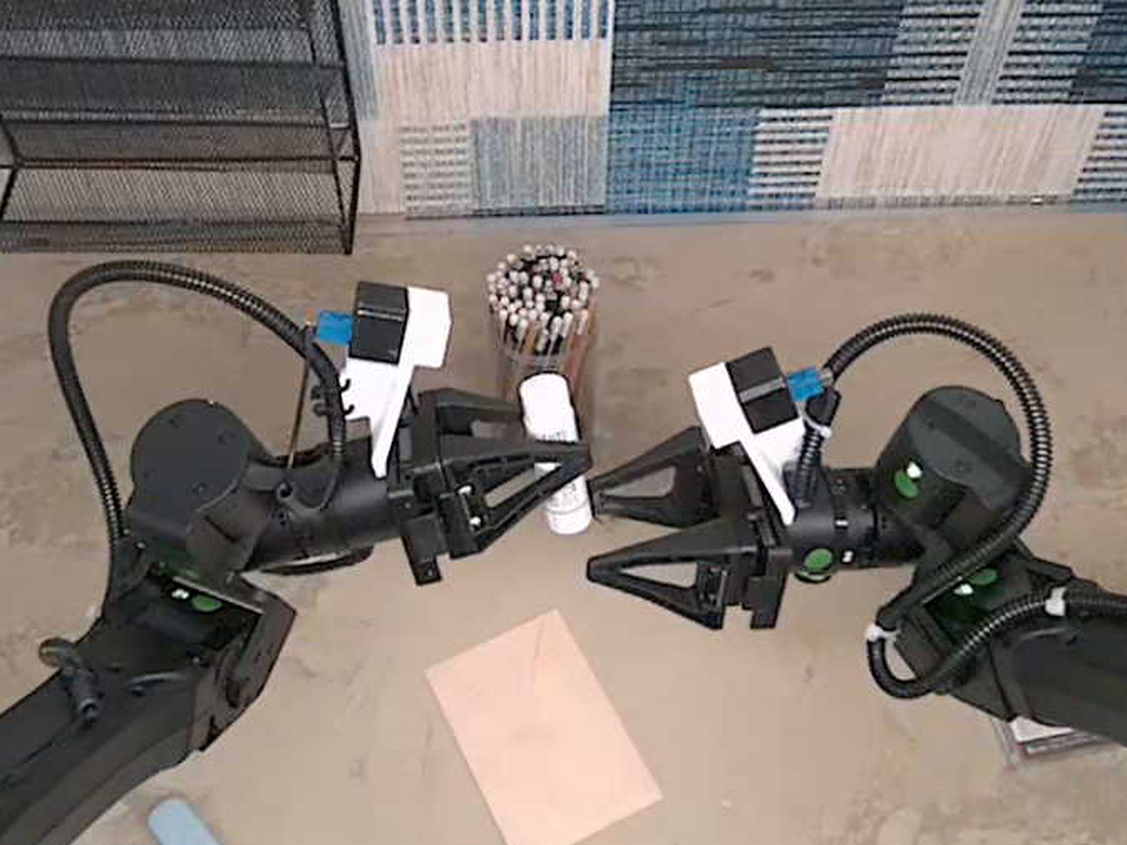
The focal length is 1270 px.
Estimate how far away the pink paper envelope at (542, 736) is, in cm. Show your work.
True span ≈ 10.9 cm
Endpoints: (473, 770), (611, 701)
Apparent span = √((611 - 473)² + (770 - 701)²) = 154 px
Distance from the camera = focal length × true span / apparent span = 1270 × 10.9 / 154 = 89.9 cm
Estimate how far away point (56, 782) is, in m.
0.666
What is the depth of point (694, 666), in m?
0.925
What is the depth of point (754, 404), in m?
0.627
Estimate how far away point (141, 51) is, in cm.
111.2
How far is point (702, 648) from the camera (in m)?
0.938
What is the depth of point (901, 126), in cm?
119.7
